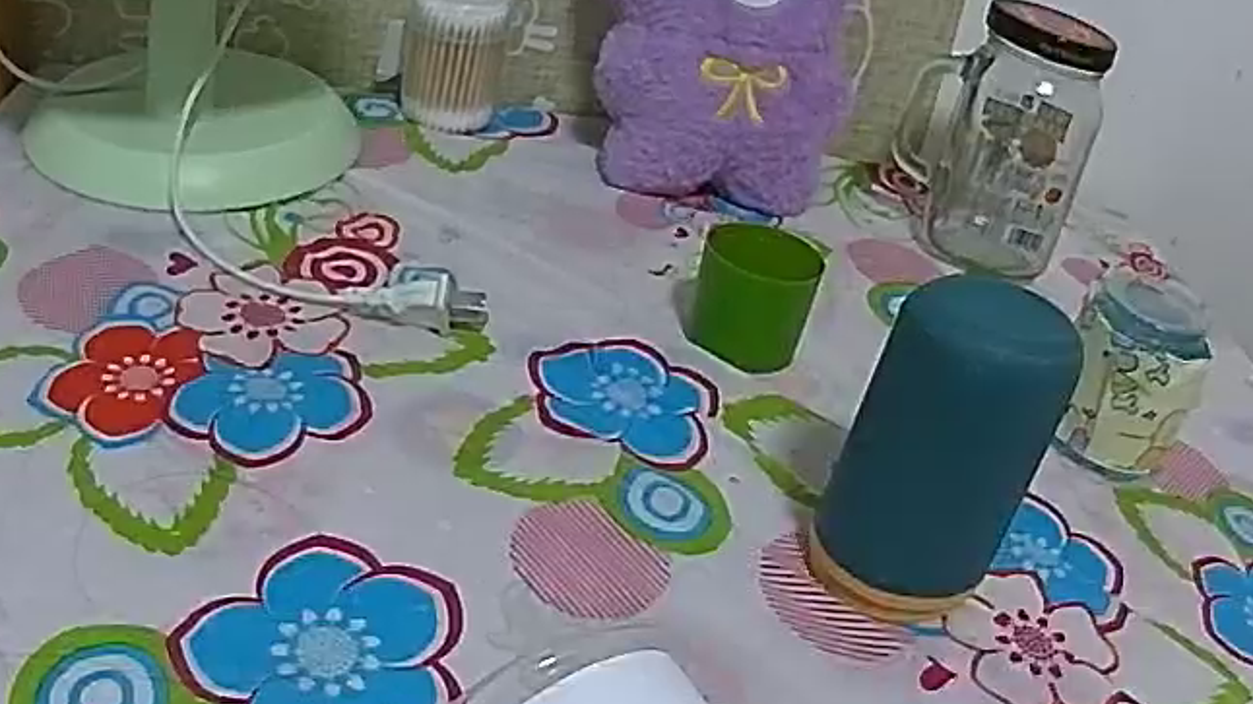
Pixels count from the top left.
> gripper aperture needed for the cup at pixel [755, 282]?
49 mm
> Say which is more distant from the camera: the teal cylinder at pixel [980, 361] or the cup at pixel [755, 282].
the cup
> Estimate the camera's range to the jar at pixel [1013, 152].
570 mm
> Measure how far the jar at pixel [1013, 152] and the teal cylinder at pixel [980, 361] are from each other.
296 mm
